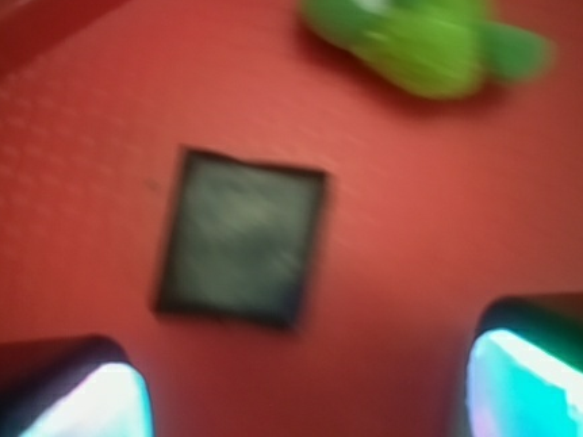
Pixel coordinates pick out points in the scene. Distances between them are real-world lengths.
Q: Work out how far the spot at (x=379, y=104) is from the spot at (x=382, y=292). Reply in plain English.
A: About 6.3 cm.
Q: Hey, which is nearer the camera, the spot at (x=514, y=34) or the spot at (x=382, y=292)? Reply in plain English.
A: The spot at (x=514, y=34) is nearer.
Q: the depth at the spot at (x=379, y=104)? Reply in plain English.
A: Maybe 14.9 cm.
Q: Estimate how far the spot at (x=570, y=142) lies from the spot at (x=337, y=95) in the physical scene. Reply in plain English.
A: They're about 8.6 cm apart.
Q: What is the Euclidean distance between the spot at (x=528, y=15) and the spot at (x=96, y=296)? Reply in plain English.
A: My estimate is 17.9 cm.
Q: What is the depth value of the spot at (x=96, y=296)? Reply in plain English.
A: It's roughly 13.9 cm from the lens.
